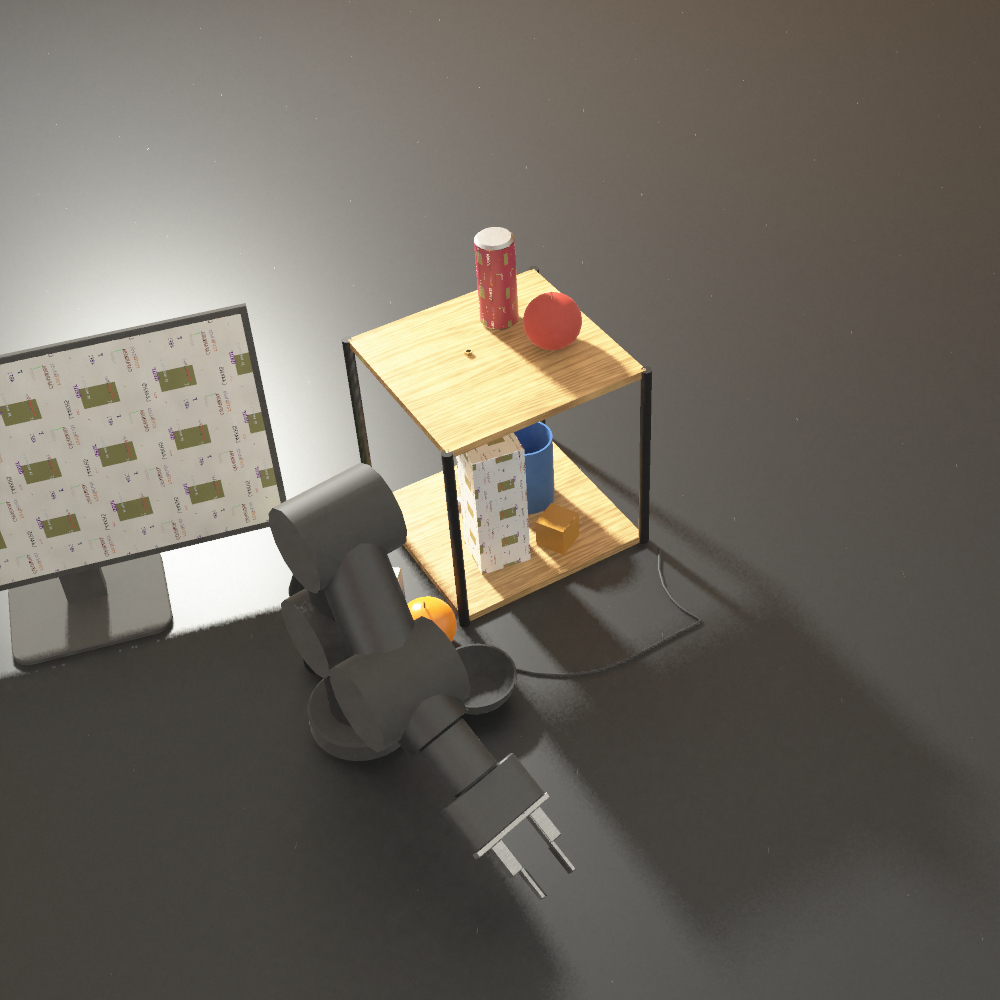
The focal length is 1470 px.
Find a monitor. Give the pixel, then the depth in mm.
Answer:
(125, 473), 1941 mm

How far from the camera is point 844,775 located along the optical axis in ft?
5.905

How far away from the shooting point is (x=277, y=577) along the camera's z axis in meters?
2.104

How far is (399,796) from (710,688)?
42.7cm

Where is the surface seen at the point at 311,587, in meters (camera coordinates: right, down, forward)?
(-0.209, 0.097, 1.631)

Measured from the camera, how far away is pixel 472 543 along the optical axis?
2068 millimetres

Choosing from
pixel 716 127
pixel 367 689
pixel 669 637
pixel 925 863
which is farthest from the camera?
pixel 716 127

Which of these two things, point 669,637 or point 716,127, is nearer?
point 669,637

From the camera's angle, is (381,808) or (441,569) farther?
(441,569)

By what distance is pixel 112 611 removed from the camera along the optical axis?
6.753ft

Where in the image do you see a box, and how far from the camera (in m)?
[495, 503], 1.989 m

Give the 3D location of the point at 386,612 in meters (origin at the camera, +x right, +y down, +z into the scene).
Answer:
(-0.123, 0.122, 1.594)

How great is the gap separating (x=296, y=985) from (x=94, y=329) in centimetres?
135.4

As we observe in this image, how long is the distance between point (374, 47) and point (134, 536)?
1.712m

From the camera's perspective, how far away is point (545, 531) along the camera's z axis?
2.078 metres

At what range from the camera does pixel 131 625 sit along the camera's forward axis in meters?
2.037

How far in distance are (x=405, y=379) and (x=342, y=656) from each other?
15.70 inches

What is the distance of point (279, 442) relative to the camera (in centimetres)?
232.5

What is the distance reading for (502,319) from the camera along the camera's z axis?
6.474 ft
